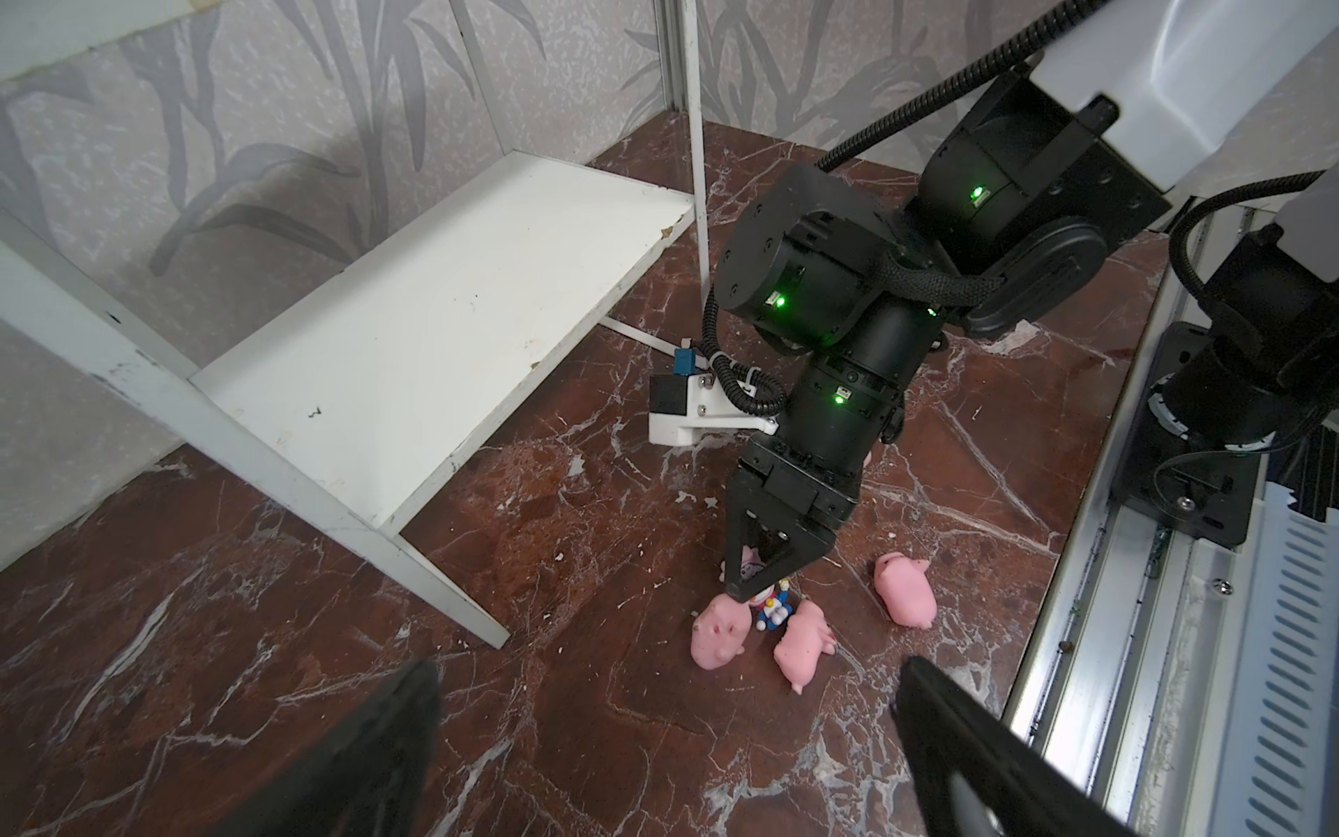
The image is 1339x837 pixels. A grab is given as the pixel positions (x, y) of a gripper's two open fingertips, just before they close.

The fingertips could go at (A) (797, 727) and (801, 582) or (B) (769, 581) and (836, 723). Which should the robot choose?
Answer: A

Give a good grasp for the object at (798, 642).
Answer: [[759, 705], [835, 593]]

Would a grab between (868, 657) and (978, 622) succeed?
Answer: No

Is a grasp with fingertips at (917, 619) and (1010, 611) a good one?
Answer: No

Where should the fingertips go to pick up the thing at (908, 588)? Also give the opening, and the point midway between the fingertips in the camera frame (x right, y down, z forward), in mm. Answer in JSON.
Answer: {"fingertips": [[861, 602], [939, 586]], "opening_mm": 54, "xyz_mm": [159, 113, 320]}

